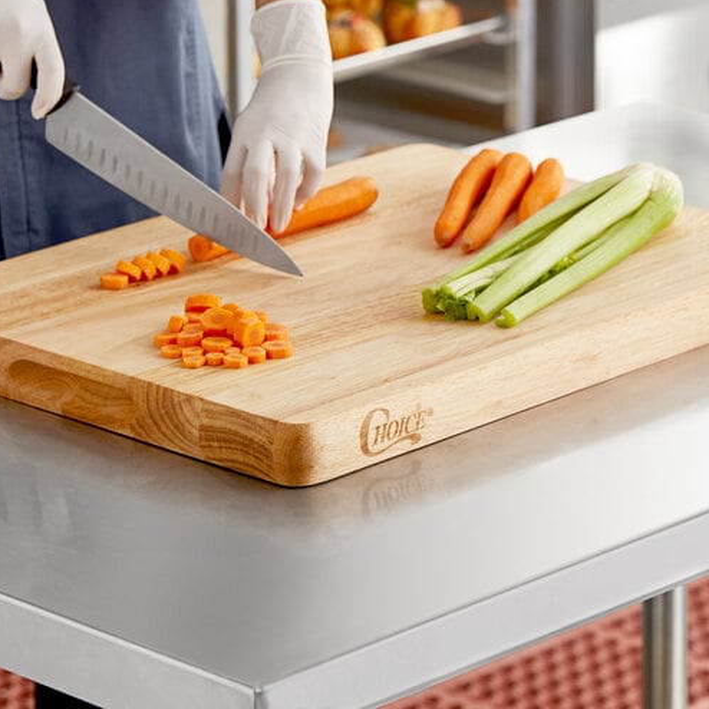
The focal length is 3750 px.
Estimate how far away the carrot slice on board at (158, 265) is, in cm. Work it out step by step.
Edge pixels: (144, 263), (172, 263)
Real span ≈ 2.3 cm
Apparent span = 172 − 144 = 28 px
Depth = focal length × real span / apparent span = 3750 × 2.3 / 28 = 308.0 cm
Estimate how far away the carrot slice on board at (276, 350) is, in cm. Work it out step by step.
Edge pixels: (264, 349), (292, 349)
Real span ≈ 2.1 cm
Apparent span = 292 − 264 = 28 px
Depth = focal length × real span / apparent span = 3750 × 2.1 / 28 = 281.2 cm
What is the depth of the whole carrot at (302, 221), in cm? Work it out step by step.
Edge pixels: (189, 255), (377, 188)
Real span ≈ 17.0 cm
Apparent span = √((377 − 189)² + (255 − 188)²) = 200 px
Depth = focal length × real span / apparent span = 3750 × 17.0 / 200 = 318.8 cm
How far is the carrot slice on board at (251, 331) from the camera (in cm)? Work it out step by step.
Edge pixels: (232, 333), (265, 333)
Real span ≈ 2.5 cm
Apparent span = 265 − 232 = 33 px
Depth = focal length × real span / apparent span = 3750 × 2.5 / 33 = 284.1 cm
